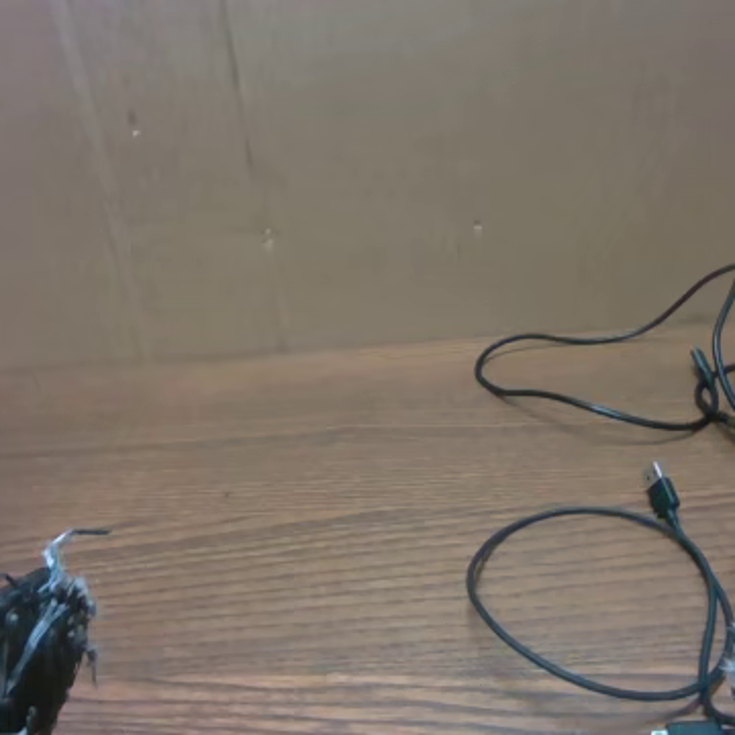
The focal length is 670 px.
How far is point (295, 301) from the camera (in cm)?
63.1
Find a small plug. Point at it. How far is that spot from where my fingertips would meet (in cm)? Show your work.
Where the fingertips would meet: pixel (417, 607), depth ≈ 9.5 cm
Small plug: pixel (662, 497), depth ≈ 37.6 cm
Ahead = object depth − fingertip depth = 37.6 − 9.5 = 28.1 cm
Right of the fingertips ≈ 13.8 cm
Down from the fingertips ≈ 4.0 cm
Straight-line distance = √(ahead² + right² + down²) = √(28.1² + 13.8² + 4.0²) = 31.6 cm
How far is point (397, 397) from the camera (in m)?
0.540
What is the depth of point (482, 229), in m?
0.591
